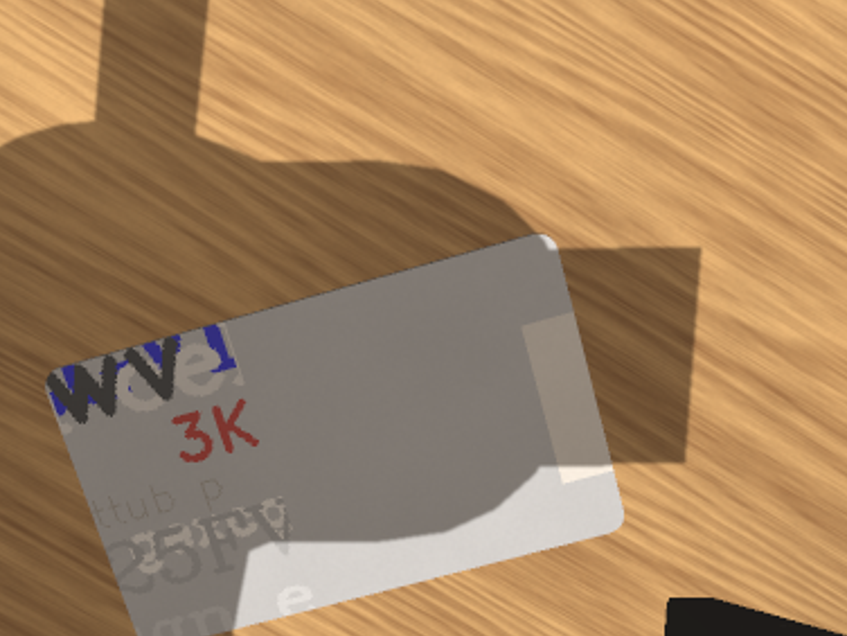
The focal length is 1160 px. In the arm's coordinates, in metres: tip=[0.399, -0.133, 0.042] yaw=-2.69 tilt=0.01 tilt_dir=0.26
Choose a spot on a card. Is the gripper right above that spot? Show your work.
Card: at (341, 443)
Where the gripper would land: (239, 370)
Offset right in the picture ~ 0.017 m
Offset up in the picture ~ -0.014 m
Picture right, in the arm's axes = (cos(yaw), sin(yaw)) = (cos(-2.69), sin(-2.69)) = (-0.900, -0.436)
Picture up, in the arm's axes = (-sin(yaw), cos(yaw)) = (0.436, -0.900)
Move = offset right * picture right + offset up * picture up = 0.017 * (-0.900, -0.436) + (-0.014) * (0.436, -0.900) = (-0.021, 0.005) m
Goal = tip + move = (0.399, -0.133) + (-0.021, 0.005) = (0.378, -0.128) m
Length of the move = sqrt((-0.021)**2 + 0.005**2) = 0.022 m
Lined up (within 0.02 m)? 0.022 >= 0.02, so no
